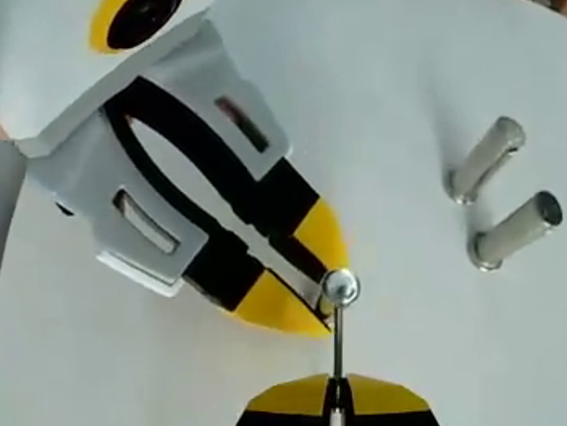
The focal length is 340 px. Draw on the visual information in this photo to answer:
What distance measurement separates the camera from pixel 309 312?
0.125 metres

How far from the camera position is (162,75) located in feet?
0.343

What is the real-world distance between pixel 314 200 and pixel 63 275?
0.504ft

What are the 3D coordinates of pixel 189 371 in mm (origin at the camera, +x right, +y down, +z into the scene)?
(-48, 78, 152)

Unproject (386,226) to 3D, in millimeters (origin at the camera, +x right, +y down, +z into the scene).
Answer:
(59, 8, 189)

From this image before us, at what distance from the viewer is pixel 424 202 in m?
0.196

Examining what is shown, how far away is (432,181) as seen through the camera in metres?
0.203

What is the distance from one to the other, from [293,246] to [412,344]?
89 mm

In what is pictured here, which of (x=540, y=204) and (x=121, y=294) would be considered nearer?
(x=540, y=204)

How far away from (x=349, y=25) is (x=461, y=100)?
0.122 metres

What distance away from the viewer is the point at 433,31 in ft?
0.925

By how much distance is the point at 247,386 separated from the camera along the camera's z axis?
0.493ft

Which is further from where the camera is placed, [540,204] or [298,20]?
[298,20]

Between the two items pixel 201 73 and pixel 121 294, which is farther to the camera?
pixel 121 294

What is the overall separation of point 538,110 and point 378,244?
0.225 metres

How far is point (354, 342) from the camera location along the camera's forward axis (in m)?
0.160

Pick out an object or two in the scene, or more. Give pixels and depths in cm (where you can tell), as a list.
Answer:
- thin cotter pin [335,346]
- upright metal pin [338,286]: 10.9 cm

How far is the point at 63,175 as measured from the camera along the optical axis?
0.293 ft
